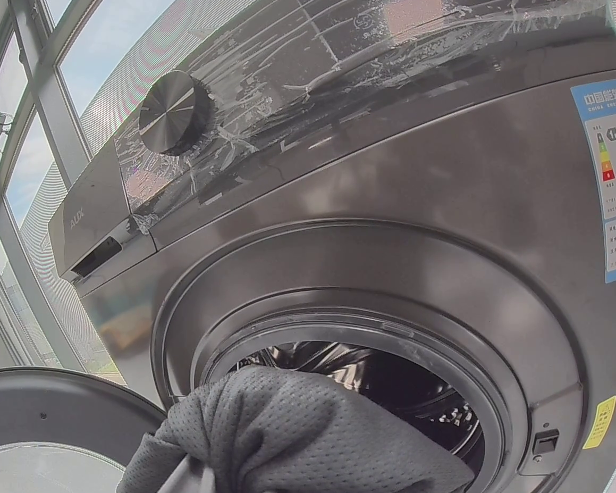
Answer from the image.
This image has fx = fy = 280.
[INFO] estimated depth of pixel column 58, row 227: 264 mm
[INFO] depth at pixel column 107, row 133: 1005 mm
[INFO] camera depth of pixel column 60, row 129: 944 mm
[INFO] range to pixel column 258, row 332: 217 mm
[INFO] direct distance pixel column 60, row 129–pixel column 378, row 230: 1526 mm
